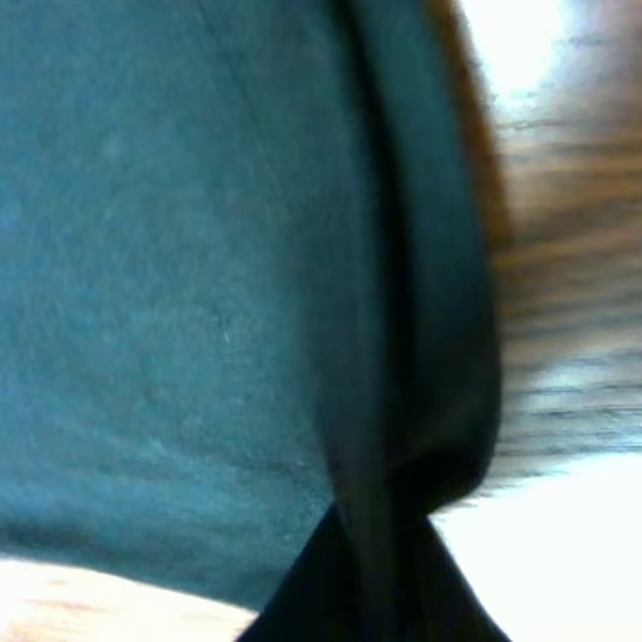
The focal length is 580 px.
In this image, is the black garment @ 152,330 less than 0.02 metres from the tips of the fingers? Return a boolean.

False

